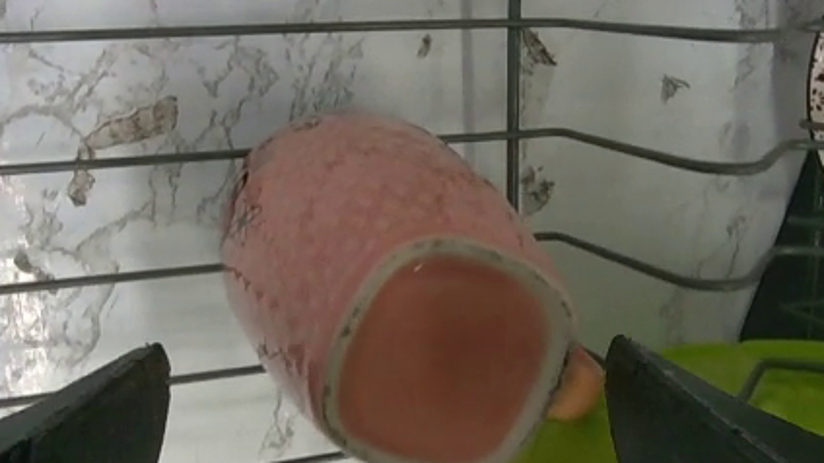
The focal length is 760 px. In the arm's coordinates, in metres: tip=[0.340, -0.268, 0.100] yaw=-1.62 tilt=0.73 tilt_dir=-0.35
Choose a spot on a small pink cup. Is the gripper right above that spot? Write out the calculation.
Small pink cup: pixel (393, 290)
Going straight down, the gripper lands at: (385, 364)
Error right in the picture ≈ -0.005 m
Error up in the picture ≈ 0.021 m
Picture right, in the arm's axes = (cos(yaw), sin(yaw)) = (cos(-1.62), sin(-1.62)) = (-0.049, -0.999)
Picture up, in the arm's axes = (-sin(yaw), cos(yaw)) = (0.999, -0.049)
Move = error right × picture right + error up × picture up = -0.005 × (-0.049, -0.999) + 0.021 × (0.999, -0.049) = (0.021, 0.004) m
New position = tip + move = (0.340, -0.268) + (0.021, 0.004) = (0.361, -0.264) m
Length of the move = √(0.021² + 0.004²) = 0.021 m
Lined up (within 0.02 m)? 0.021 ≥ 0.02, so no
